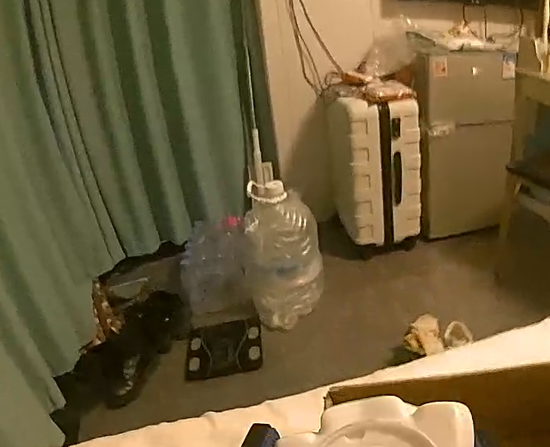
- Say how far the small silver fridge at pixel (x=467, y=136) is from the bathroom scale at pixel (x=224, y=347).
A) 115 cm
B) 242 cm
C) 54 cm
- A
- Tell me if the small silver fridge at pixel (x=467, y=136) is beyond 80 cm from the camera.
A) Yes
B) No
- A
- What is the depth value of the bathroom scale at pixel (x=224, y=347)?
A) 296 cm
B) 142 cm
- B
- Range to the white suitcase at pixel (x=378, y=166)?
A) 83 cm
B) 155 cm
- B
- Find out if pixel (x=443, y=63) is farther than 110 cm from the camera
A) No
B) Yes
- B
